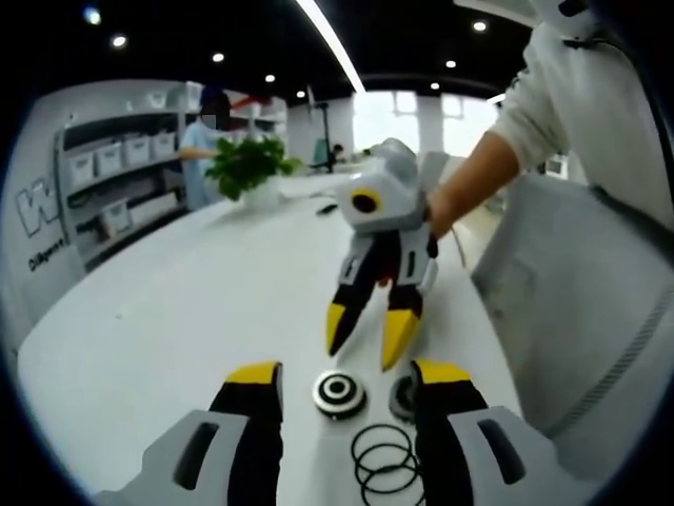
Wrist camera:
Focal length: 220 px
What depth does the camera see the green plant near <248, 162> at?
Options: 105.1 centimetres | 66.8 centimetres | 42.4 centimetres | 165.3 centimetres

66.8 centimetres

Which is at a greater distance from the camera, point <342, 407> or point <438, 209>?
Options: point <342, 407> | point <438, 209>

point <438, 209>

What's the depth to point <438, 284>?
Options: 86.7 centimetres | 30.6 centimetres | 18.2 centimetres | 51.5 centimetres

30.6 centimetres

Point <239, 336> is how far from the camera?
Options: 13.9 centimetres | 39.8 centimetres | 23.5 centimetres | 8.2 centimetres

23.5 centimetres

How far away does point <425, 183> sit from the point where this was shot?
Options: 92.3 centimetres | 390.3 centimetres | 189.8 centimetres

92.3 centimetres

Give me the range from the camera to point <206, 259>.
Options: 27.5 centimetres | 70.8 centimetres | 44.1 centimetres | 17.2 centimetres

44.1 centimetres

At what distance from the camera does point <162, 178> appear?
Options: 116.1 centimetres | 201.0 centimetres

201.0 centimetres

